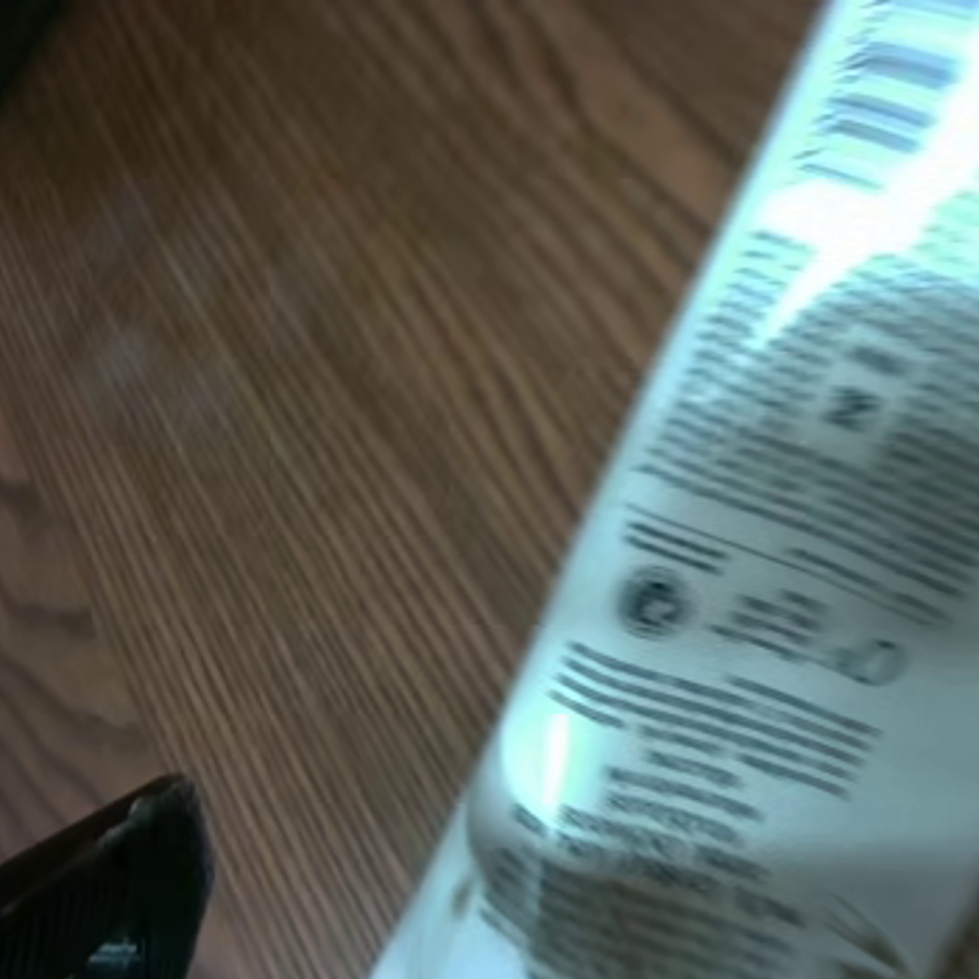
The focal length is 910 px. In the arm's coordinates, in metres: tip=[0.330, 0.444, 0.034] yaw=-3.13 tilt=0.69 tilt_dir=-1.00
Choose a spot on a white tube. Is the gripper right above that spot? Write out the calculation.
White tube: pixel (754, 790)
Going straight down, the gripper lands at: (643, 816)
Gap right in the picture ≈ 0.011 m
Gap up in the picture ≈ 0.003 m
Picture right, in the arm's axes = (cos(yaw), sin(yaw)) = (cos(-3.13), sin(-3.13)) = (-1.000, -0.012)
Picture up, in the arm's axes = (-sin(yaw), cos(yaw)) = (0.012, -1.000)
Move = gap right × picture right + gap up × picture up = 0.011 × (-1.000, -0.012) + 0.003 × (0.012, -1.000) = (-0.011, -0.003) m
New position = tip + move = (0.330, 0.444) + (-0.011, -0.003) = (0.319, 0.441) m
Distance to move = √((-0.011)² + (-0.003)²) = 0.011 m
Lined up (within 0.02 m)? 0.011 < 0.02, so yes
